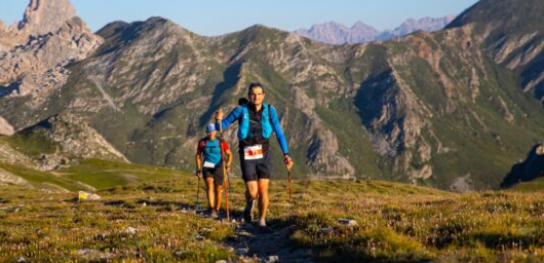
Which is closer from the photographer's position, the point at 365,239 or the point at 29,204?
the point at 365,239

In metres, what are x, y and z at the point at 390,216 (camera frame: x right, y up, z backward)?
(3.36, -2.40, -13.92)

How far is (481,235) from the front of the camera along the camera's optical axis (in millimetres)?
10048

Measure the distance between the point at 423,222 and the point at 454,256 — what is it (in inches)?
155

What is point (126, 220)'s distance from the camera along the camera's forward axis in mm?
18051

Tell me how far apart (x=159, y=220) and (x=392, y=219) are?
7.99m

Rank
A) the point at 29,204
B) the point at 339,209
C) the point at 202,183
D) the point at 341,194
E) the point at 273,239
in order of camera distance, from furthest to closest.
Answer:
1. the point at 202,183
2. the point at 341,194
3. the point at 29,204
4. the point at 339,209
5. the point at 273,239

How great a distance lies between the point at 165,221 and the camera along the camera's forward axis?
1632 centimetres

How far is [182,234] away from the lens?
13044 millimetres

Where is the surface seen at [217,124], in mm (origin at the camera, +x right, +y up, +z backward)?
(-2081, 250, -18287)

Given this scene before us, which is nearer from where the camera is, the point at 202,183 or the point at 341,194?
the point at 341,194

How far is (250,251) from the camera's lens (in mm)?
11996

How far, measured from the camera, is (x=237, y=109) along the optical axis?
15478mm

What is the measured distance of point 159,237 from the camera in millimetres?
12076

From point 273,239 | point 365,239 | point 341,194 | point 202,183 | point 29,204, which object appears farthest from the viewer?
point 202,183

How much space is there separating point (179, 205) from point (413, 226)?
16887 mm

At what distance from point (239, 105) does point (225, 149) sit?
5.19 m

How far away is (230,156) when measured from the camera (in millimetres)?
21199

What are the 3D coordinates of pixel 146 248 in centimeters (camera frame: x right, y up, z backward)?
(-279, -258, -1072)

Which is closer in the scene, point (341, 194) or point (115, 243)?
point (115, 243)

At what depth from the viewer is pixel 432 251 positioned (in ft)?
31.0

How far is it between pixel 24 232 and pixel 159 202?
46.7 feet

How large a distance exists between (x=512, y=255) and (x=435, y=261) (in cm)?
113
